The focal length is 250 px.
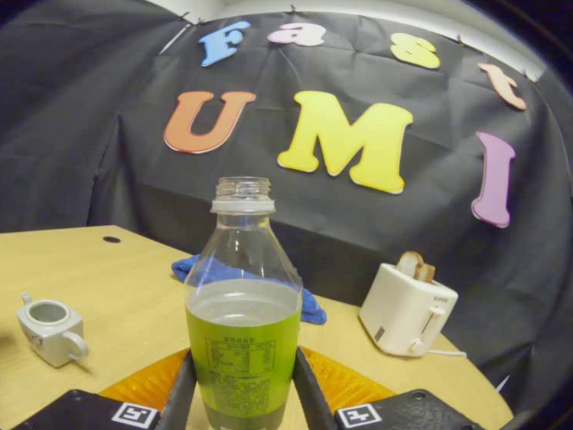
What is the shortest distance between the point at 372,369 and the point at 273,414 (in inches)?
12.11

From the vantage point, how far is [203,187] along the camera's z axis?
0.743 meters

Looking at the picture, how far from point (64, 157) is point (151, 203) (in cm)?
49.2

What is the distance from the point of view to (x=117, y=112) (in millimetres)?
855

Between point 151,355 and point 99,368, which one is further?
point 151,355

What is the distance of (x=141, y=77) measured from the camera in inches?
35.36

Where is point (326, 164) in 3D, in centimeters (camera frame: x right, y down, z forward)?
(11.6, -16.6, 68.2)

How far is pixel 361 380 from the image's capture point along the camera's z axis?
8.6cm

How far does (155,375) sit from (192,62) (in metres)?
1.262

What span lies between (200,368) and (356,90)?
2.890 feet

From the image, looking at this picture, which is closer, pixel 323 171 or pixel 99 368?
pixel 99 368

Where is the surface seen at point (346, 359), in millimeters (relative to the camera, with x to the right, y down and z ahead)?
(115, 276, 343)

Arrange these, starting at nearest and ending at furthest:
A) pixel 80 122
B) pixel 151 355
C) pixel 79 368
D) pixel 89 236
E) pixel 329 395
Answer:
pixel 329 395 < pixel 79 368 < pixel 151 355 < pixel 89 236 < pixel 80 122

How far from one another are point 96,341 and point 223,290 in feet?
0.877

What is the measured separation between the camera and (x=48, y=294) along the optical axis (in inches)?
9.47

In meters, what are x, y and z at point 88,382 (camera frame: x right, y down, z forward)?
(-0.193, 0.188, 0.123)

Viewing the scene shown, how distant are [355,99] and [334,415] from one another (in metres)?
0.846

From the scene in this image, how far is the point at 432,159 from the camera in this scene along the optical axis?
615 mm

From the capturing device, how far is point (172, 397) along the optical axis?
0.212ft

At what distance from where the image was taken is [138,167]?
80.6cm

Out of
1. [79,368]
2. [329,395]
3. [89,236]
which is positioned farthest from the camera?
[89,236]

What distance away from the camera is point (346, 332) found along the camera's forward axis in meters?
0.461

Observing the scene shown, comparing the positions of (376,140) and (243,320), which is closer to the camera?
(243,320)
